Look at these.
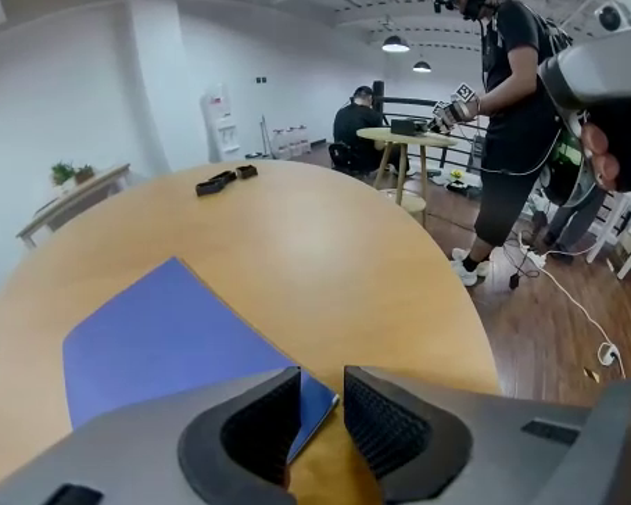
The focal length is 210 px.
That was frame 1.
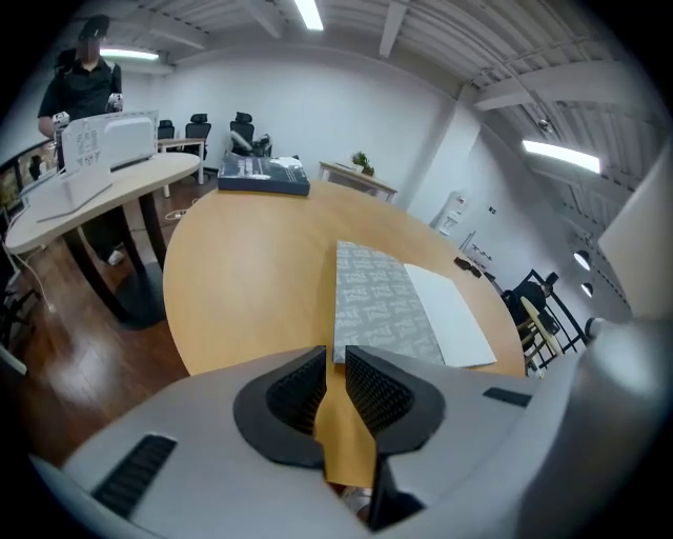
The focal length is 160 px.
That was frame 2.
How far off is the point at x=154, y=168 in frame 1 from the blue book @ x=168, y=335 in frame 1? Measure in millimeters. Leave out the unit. 2970
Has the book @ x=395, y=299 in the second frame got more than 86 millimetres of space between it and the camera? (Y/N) Y
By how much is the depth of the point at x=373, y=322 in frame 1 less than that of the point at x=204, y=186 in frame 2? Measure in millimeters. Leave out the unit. 1806
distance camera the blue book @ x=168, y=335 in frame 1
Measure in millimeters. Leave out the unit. 131
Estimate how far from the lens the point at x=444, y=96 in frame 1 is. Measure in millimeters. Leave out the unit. 3709
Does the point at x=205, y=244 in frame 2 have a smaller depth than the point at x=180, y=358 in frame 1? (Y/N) N
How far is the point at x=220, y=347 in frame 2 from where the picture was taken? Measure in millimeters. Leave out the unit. 110
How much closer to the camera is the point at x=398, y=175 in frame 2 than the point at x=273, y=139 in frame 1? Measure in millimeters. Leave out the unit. 899
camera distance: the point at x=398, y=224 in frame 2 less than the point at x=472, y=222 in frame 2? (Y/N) Y
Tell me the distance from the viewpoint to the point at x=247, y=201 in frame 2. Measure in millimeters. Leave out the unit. 317
